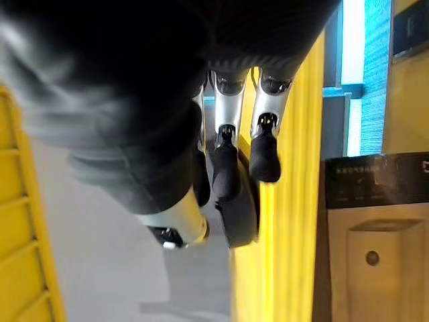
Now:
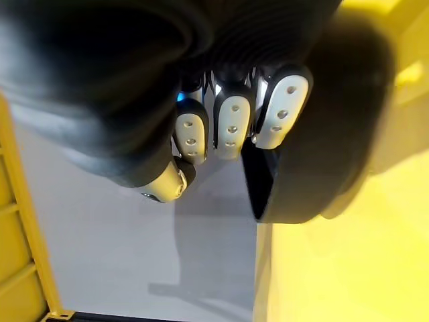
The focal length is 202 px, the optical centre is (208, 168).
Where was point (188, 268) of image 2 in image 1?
[173, 285]
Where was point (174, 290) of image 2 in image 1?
[162, 307]
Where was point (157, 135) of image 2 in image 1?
on the gripper
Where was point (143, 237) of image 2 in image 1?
[134, 261]
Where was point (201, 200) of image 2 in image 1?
hidden
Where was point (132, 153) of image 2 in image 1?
on the gripper
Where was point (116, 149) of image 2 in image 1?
on the gripper
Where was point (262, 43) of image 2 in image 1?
on the gripper
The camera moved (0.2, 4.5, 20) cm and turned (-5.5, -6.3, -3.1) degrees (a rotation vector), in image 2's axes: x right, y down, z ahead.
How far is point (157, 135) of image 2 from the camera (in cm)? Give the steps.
Match in image 1: it moves with the camera, so can't triangulate
Depth ≈ 6.5 cm
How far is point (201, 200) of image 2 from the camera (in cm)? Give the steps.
Match in image 1: hidden, so can't triangulate
Depth ≈ 74.2 cm
